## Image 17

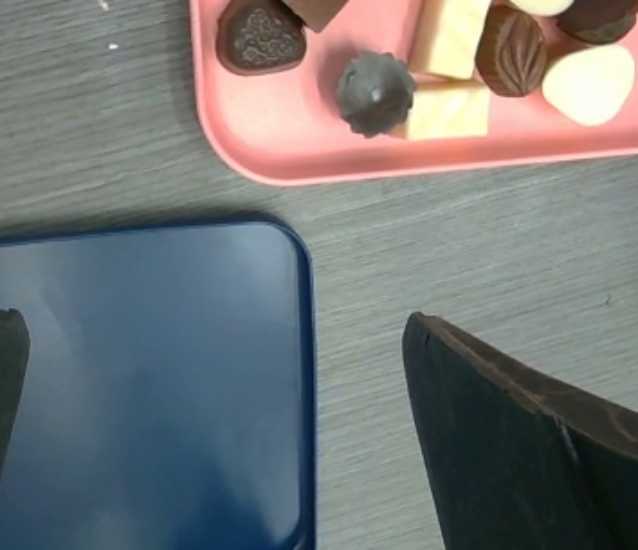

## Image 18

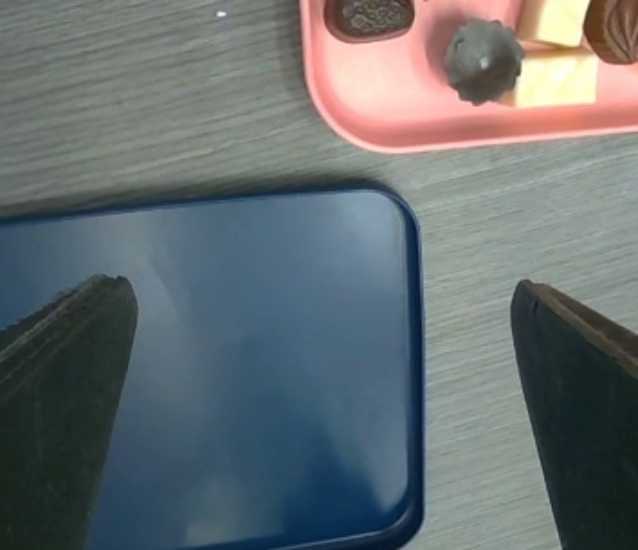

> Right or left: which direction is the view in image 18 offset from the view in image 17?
left
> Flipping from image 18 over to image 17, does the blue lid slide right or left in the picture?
left
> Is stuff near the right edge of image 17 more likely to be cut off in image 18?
yes
